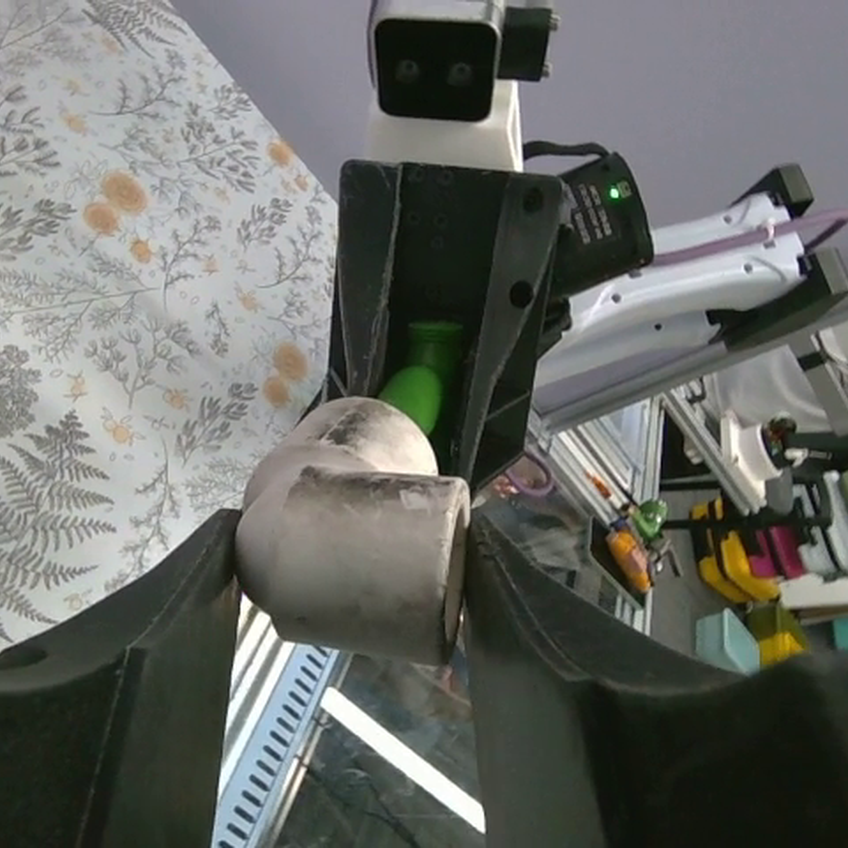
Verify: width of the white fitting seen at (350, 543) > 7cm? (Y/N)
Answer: N
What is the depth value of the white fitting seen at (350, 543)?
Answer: roughly 11.2cm
